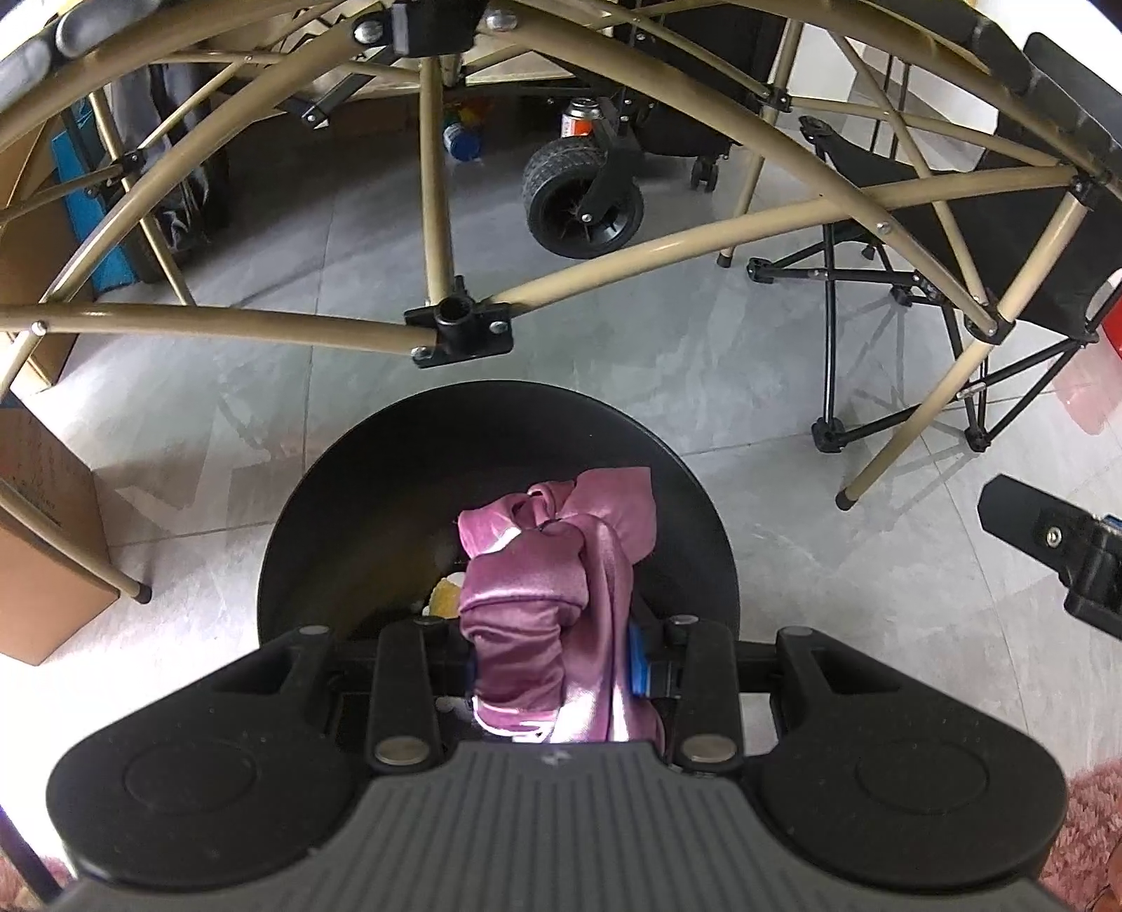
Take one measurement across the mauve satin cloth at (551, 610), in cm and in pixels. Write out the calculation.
Actual span ≈ 4.0 cm
Endpoints: (460, 613), (629, 608)
Span in pixels = sqrt((629 - 460)^2 + (613 - 608)^2) = 169 px
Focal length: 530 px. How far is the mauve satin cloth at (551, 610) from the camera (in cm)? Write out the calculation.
Distance from the camera = focal length * actual span / span in pixels = 530 * 4.0 / 169 = 12.5 cm
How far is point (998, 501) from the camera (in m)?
0.12
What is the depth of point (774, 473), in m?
0.58
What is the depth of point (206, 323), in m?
0.19
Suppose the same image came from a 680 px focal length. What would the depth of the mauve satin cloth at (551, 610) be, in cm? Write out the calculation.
Distance from the camera = focal length * actual span / span in pixels = 680 * 4.0 / 169 = 16.1 cm
